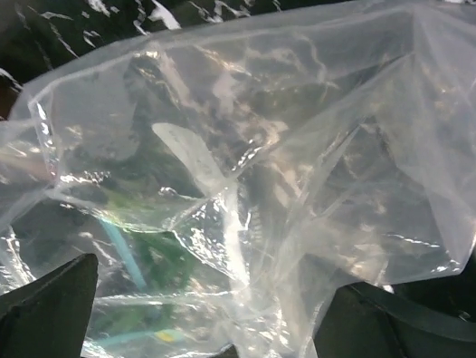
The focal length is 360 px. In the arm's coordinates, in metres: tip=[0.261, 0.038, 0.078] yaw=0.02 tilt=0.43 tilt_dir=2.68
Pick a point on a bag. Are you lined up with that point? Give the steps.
Bag: pixel (244, 169)
Going straight down, the gripper lands at: (239, 184)
Gap right in the image ≈ 0.001 m
Gap up in the image ≈ 0.008 m
Image right, in the arm's axes = (cos(yaw), sin(yaw)) = (cos(0.02), sin(0.02)) = (1.000, 0.020)
Image up, in the arm's axes = (-sin(yaw), cos(yaw)) = (-0.020, 1.000)
Move = gap right · image right + gap up · image up = 0.001 · (1.000, 0.020) + 0.008 · (-0.020, 1.000) = (0.001, 0.008) m
New position = tip + move = (0.261, 0.038) + (0.001, 0.008) = (0.262, 0.046) m
Length of the move = √(0.001² + 0.008²) = 0.008 m
Lined up (within 0.02 m)? 0.008 < 0.02, so yes
